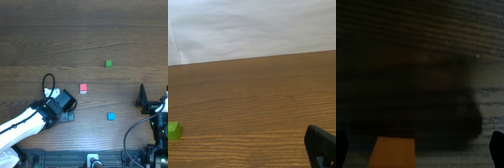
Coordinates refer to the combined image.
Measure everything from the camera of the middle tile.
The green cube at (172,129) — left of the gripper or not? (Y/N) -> Y.
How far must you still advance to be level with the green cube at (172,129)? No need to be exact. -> The green cube at (172,129) is 16cm ahead.
